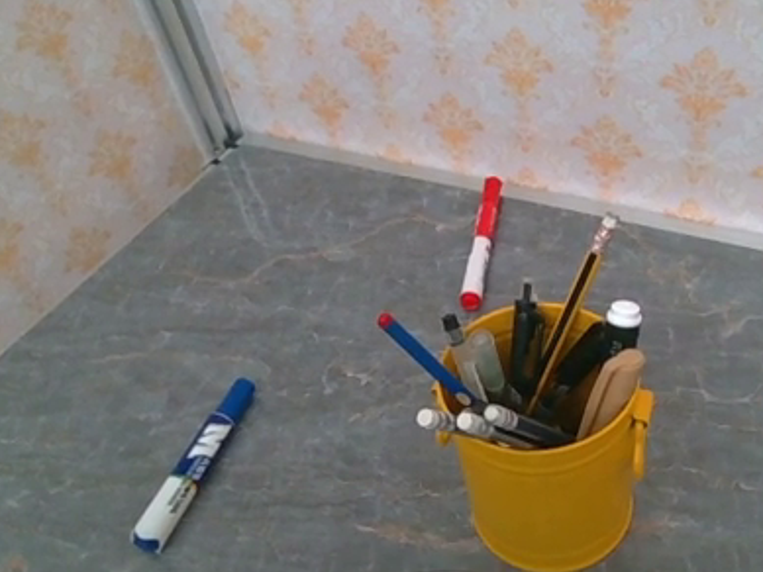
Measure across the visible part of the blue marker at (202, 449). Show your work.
Actual size: about 13.0 cm
Endpoints: (143, 547), (246, 378)
Apparent size = sqrt((246 - 143)^2 + (547 - 378)^2) = 198 px
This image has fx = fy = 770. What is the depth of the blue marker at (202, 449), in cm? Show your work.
Depth = focal length * actual size / apparent size = 770 * 13.0 / 198 = 50.6 cm
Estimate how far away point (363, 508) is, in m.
0.460
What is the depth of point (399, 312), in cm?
56.9
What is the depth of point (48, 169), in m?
0.680
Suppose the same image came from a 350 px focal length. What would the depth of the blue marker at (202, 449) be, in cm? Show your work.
Depth = focal length * actual size / apparent size = 350 * 13.0 / 198 = 23.0 cm
